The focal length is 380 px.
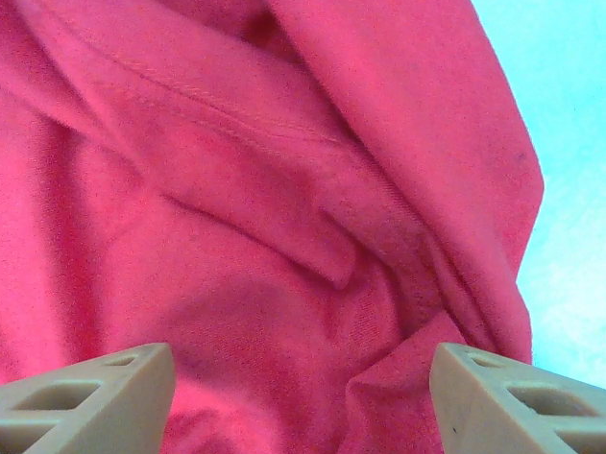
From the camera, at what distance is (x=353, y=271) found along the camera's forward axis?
11.4 centimetres

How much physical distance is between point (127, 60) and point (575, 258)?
149mm

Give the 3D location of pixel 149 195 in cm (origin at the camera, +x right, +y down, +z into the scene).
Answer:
(-4.6, -1.0, 11.4)

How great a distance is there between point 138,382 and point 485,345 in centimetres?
9.1

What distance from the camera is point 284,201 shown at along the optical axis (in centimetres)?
10.9

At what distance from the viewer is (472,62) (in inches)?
4.06

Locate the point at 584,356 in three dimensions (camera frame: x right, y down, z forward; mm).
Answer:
(96, 44, 129)

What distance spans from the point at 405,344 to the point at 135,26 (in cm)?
11.4

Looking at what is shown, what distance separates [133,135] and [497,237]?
4.16 inches

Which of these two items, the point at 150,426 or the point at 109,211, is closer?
the point at 150,426

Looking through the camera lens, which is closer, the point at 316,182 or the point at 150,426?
the point at 150,426

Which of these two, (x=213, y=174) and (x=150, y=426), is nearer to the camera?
(x=150, y=426)

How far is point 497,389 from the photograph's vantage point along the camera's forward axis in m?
0.069

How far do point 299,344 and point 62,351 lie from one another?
6.9 cm

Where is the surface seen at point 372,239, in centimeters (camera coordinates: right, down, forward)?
(1.9, 0.3, 10.6)

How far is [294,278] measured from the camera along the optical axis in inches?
4.45

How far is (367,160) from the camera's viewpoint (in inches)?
4.02

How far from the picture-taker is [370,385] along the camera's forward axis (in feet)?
0.361

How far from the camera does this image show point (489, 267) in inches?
3.93

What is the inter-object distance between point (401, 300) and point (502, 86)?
6.7cm

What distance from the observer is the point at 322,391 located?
11.3 centimetres
